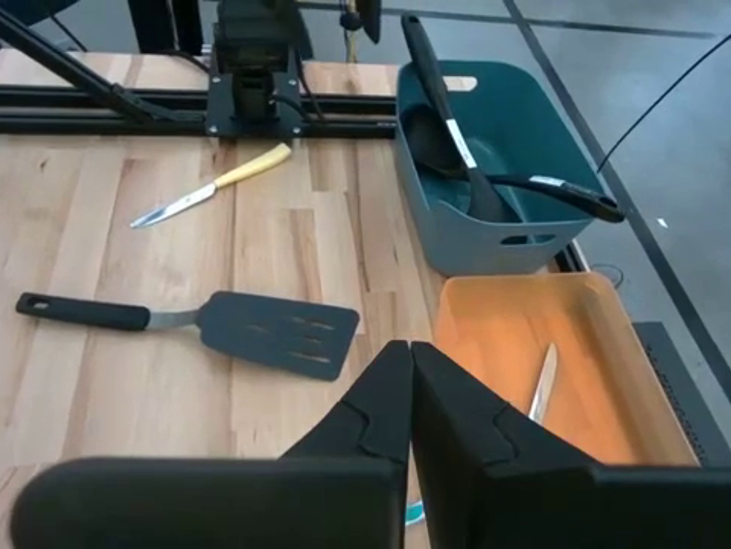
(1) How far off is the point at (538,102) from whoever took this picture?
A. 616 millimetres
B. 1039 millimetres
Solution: A
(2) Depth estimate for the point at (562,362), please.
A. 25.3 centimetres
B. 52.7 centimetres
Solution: B
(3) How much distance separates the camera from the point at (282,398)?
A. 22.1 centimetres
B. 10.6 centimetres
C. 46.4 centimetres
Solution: C
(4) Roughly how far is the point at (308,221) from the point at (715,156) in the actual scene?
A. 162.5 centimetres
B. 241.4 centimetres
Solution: B
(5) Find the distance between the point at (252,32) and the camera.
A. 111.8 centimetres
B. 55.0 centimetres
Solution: B
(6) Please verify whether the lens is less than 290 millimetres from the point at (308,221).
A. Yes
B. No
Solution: B
